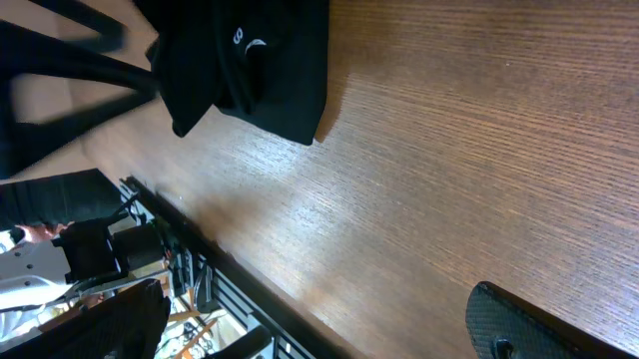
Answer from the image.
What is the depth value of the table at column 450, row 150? 199 mm.
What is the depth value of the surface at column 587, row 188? 157 mm.
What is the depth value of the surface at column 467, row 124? 188 mm.
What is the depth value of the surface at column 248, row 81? 246 mm.
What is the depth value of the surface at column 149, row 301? 87 mm.
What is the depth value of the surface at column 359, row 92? 233 mm.
